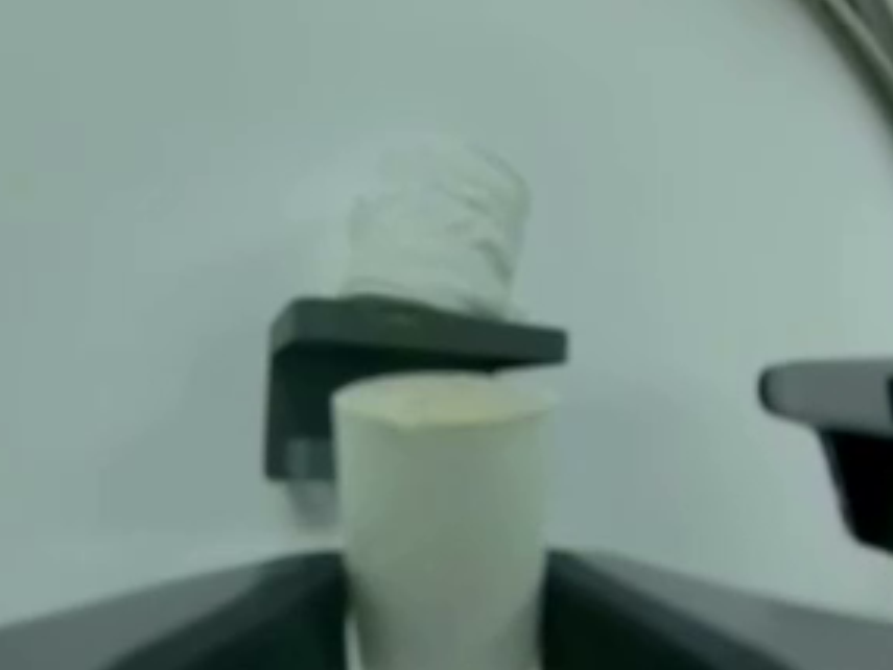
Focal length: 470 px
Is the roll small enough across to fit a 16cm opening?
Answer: Yes.
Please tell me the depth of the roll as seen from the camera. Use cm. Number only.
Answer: 25.2
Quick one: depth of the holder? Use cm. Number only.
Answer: 23.6
